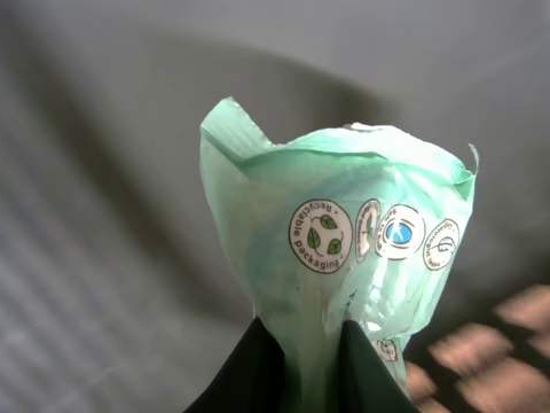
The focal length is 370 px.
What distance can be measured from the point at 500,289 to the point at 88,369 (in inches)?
8.36

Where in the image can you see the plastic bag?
[344,287]

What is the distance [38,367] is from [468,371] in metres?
0.20

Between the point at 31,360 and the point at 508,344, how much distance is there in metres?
0.23

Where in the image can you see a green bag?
(361,263)

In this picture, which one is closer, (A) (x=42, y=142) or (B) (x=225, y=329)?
(A) (x=42, y=142)

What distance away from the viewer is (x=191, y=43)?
0.16 meters

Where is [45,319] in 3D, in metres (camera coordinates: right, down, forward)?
(-0.109, 0.054, 0.185)

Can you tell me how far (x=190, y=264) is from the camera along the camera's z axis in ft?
0.60

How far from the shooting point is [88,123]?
16.6 cm

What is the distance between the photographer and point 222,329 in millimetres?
192

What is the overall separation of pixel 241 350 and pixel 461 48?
0.17 m

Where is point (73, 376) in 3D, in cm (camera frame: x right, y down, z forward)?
(-10.0, 8.5, 19.3)

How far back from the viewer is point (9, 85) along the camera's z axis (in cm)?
16.1

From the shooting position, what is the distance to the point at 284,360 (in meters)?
0.08

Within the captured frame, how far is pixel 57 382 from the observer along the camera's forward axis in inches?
7.59

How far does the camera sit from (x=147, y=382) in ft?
0.64

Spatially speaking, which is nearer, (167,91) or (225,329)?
(167,91)
